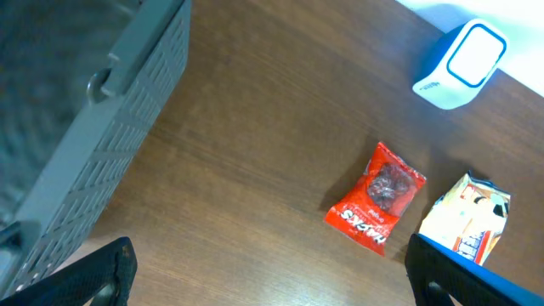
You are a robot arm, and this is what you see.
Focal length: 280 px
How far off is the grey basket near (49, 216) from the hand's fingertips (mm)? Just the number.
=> 131
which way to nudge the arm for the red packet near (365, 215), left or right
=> right
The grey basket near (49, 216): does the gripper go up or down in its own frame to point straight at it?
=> down
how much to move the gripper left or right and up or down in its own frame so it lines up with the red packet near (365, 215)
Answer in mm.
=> right 151, then down 214
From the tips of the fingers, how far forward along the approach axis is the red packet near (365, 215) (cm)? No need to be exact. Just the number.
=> 29
